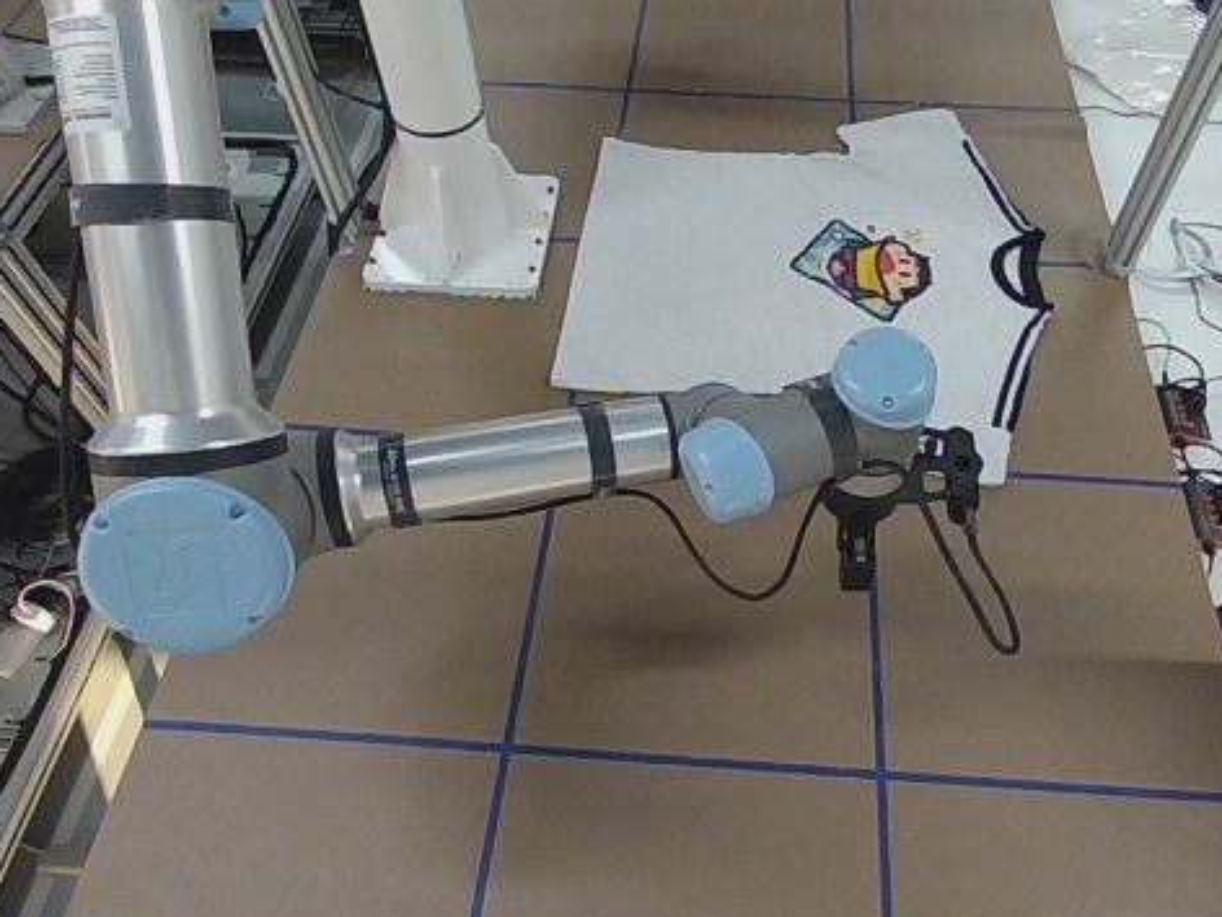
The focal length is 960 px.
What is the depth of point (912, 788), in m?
0.997
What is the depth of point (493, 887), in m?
0.943
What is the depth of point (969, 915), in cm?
92.8
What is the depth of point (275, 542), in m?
0.590
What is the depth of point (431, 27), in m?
1.157
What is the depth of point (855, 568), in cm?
86.2
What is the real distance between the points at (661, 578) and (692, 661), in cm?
11.1
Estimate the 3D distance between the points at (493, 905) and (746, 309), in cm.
85.1
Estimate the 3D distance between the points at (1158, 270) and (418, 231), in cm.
120.6
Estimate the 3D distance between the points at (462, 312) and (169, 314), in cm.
83.6
